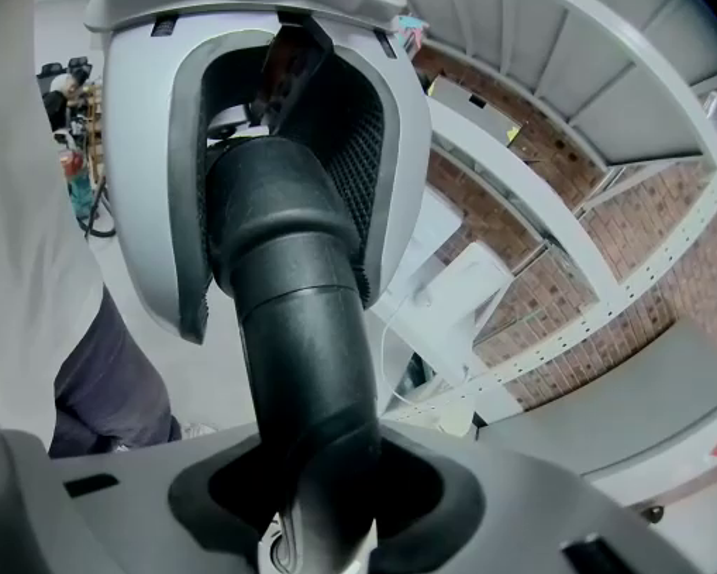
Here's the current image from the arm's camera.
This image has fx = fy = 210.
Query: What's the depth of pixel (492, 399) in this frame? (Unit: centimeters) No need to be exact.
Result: Approximately 118 centimeters
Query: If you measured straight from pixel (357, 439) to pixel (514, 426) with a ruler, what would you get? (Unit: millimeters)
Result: Approximately 1602 millimeters
